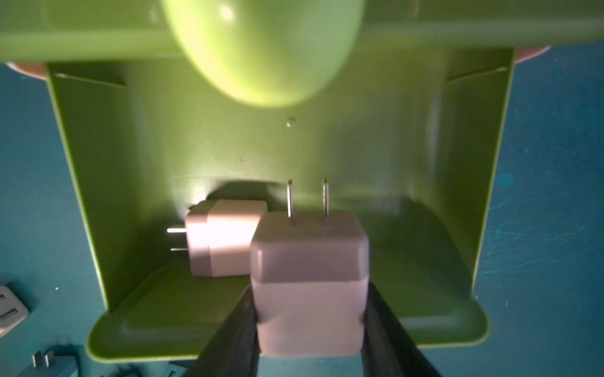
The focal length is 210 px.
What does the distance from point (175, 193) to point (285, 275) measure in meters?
0.110

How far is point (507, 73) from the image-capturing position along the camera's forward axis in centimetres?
9.6

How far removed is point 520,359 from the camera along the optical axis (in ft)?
0.818

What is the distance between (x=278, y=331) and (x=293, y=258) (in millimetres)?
28

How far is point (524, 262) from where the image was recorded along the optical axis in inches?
9.19

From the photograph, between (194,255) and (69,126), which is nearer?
(69,126)

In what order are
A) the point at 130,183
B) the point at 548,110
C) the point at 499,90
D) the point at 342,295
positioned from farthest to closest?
1. the point at 548,110
2. the point at 130,183
3. the point at 499,90
4. the point at 342,295

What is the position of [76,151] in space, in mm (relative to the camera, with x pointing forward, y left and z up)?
(93, 99, 13)

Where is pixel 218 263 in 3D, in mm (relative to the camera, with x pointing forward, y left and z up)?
(134, 52, -47)

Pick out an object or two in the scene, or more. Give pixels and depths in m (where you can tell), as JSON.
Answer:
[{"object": "peach-pink plug", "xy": [308, 261], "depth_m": 0.075}, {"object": "pink plug", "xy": [225, 238], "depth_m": 0.129}, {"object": "open bottom drawer", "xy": [458, 163]}]

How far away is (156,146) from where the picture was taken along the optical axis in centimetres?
13.7

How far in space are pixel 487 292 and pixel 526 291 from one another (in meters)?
0.045

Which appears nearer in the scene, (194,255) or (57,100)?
(57,100)

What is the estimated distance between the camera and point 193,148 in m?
0.140

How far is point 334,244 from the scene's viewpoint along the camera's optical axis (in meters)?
0.074

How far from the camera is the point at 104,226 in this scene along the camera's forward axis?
0.363 ft

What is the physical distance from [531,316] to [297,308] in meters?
0.329

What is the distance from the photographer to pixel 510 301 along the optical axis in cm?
23.9
